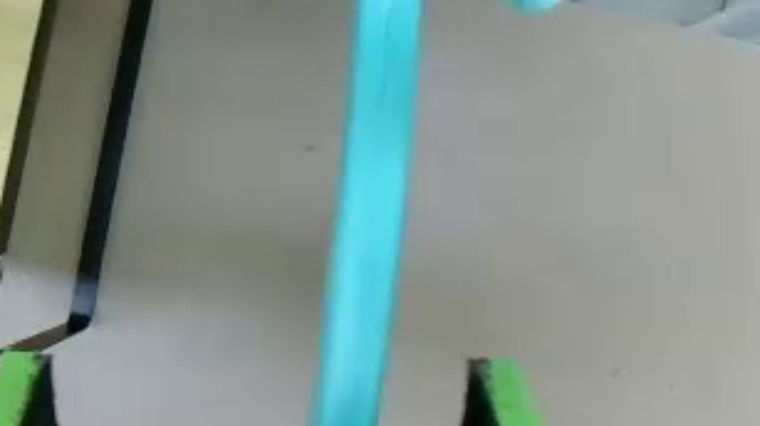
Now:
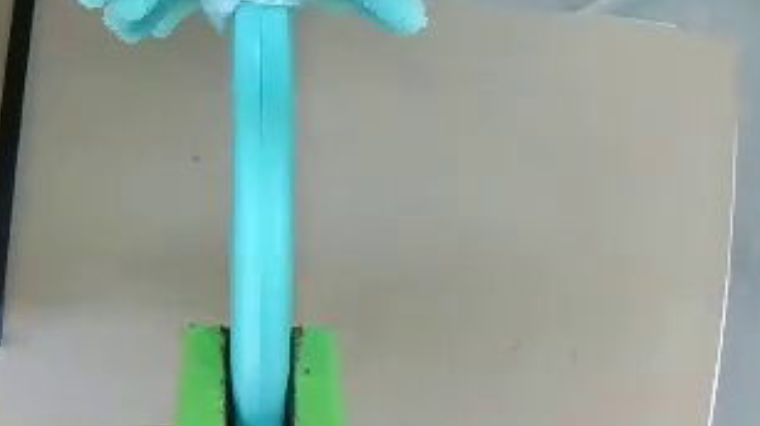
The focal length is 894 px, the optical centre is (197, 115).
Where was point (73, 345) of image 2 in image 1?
[165, 330]
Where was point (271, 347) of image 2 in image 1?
moved
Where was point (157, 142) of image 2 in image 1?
[271, 129]
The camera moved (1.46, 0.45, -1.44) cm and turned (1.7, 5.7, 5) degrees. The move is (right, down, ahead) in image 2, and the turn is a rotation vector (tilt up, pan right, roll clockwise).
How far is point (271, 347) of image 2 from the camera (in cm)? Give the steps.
Match in image 1: it moved, so can't triangulate
Estimated depth ≈ 12.9 cm
